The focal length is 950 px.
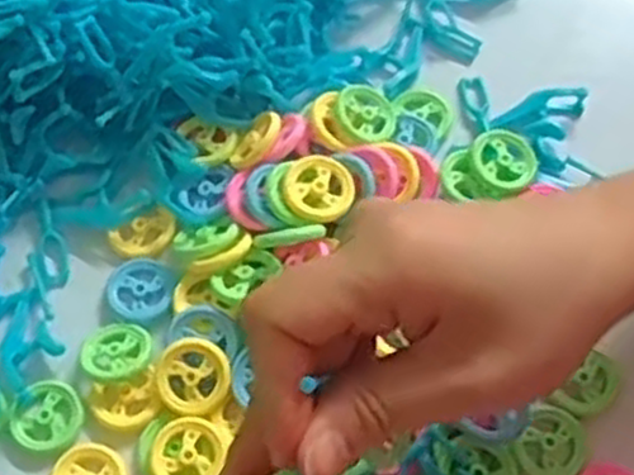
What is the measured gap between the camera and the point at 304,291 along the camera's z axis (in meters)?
0.262

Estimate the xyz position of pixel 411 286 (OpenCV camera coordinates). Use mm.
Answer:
(25, 13, 258)

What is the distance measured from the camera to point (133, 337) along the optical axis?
384 mm

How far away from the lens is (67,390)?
0.377 metres

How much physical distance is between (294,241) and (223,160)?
57 millimetres

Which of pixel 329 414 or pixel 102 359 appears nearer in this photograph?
pixel 329 414

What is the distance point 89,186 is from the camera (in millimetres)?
418

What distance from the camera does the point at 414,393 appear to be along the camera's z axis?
268 millimetres

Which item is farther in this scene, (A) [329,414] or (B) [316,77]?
(B) [316,77]

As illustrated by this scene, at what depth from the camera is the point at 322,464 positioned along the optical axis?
26.3 cm

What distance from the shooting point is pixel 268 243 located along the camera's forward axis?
1.263 feet

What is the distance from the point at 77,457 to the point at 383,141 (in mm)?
181

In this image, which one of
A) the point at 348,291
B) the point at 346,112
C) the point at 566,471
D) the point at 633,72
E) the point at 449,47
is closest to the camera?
the point at 348,291

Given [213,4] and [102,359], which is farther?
[213,4]

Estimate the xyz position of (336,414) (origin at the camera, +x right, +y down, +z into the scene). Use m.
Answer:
(0.005, 0.050, 0.267)

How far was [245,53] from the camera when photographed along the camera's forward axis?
1.349 feet

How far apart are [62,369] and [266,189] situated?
0.111 meters

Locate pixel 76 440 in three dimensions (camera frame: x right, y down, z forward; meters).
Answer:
(-0.095, 0.080, 0.371)

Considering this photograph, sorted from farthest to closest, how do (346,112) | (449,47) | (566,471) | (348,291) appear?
(449,47), (346,112), (566,471), (348,291)

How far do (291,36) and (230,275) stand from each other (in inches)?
4.93

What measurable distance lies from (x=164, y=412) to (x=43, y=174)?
12.1 centimetres

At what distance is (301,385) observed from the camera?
0.860 feet

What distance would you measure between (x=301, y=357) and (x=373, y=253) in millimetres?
35
